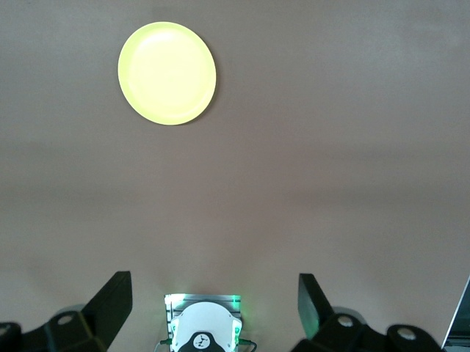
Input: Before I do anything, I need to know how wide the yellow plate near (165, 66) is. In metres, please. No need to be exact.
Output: Around 0.19 metres
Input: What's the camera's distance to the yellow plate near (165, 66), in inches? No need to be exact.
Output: Around 21 inches
